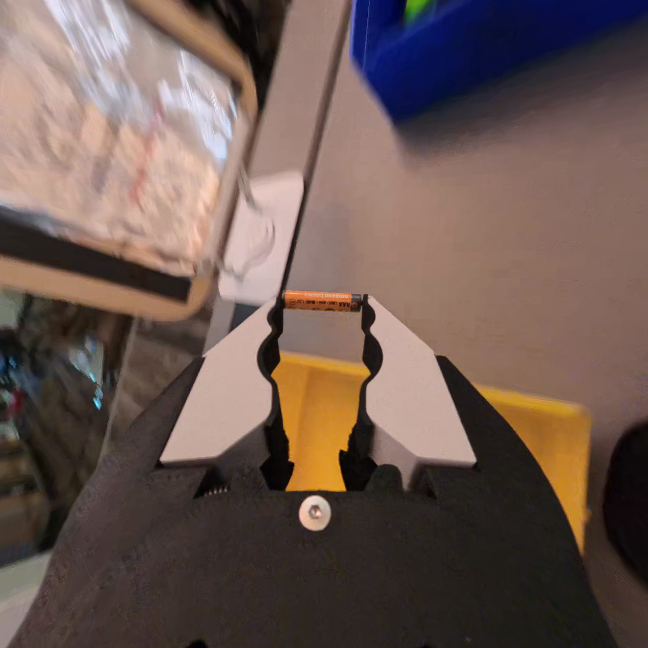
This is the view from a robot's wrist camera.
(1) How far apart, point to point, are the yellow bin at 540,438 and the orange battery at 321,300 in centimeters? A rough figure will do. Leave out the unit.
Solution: 24
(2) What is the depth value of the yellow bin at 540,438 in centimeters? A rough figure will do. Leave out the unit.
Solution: 23
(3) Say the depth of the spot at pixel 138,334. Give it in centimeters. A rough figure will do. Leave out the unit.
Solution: 234
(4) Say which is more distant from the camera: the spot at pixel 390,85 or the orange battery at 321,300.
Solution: spot at pixel 390,85
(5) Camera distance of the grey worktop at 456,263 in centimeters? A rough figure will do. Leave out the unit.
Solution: 30
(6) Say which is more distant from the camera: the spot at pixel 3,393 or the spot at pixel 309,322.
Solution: spot at pixel 3,393
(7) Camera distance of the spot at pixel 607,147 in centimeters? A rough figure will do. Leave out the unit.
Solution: 25
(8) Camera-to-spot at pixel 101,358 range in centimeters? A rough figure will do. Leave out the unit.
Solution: 240
